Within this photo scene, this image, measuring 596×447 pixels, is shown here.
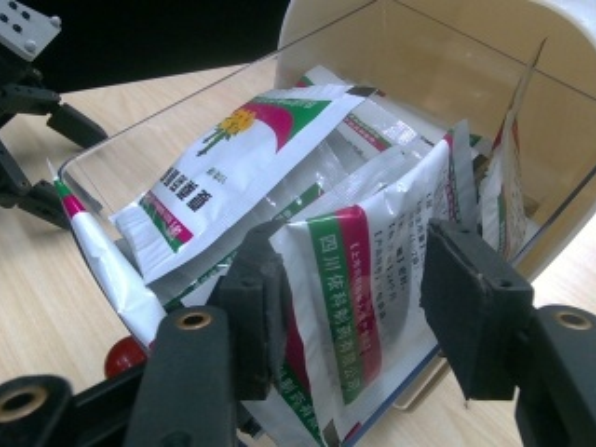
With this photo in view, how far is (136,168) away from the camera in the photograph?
0.151m

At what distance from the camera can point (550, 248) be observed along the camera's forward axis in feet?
0.405

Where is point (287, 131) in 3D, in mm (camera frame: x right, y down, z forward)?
(-3, -28, 122)

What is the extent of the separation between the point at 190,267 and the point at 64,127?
0.296 m

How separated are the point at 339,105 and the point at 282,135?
0.76 inches

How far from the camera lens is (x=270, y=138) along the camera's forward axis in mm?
124

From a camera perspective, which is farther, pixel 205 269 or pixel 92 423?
pixel 205 269

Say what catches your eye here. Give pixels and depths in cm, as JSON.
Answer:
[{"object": "white tube", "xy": [107, 261], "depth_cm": 10.0}]

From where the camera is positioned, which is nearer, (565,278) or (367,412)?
(367,412)

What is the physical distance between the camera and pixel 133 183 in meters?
0.153

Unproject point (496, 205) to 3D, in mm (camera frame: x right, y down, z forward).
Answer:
(55, -5, 108)

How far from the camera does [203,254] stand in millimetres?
106

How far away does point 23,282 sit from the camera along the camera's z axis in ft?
0.834

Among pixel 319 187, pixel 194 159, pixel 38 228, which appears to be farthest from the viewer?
pixel 38 228

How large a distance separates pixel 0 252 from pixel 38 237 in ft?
0.071

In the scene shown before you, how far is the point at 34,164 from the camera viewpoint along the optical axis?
32.5 cm

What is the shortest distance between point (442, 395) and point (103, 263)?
0.706ft

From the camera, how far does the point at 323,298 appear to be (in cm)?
8.4
